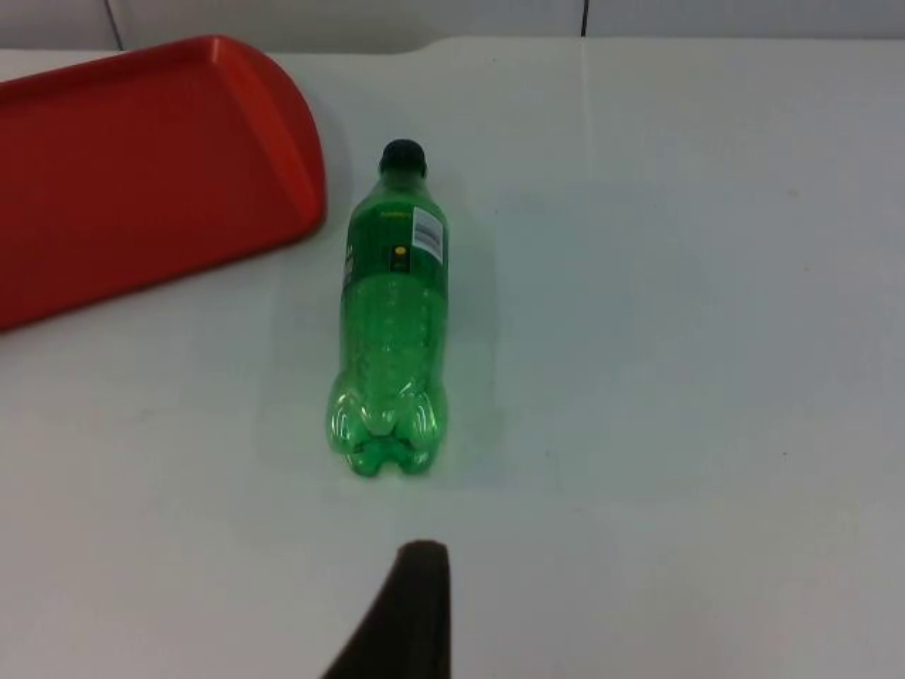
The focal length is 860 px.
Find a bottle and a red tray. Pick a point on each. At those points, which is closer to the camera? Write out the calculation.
Bottle: at (388, 396), depth ~ 42.6 cm
Red tray: at (159, 163), depth ~ 62.0 cm
Comparison: 42.6 < 62.0
Closer: bottle
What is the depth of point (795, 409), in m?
0.481
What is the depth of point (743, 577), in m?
0.419
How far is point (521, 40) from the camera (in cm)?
72.9
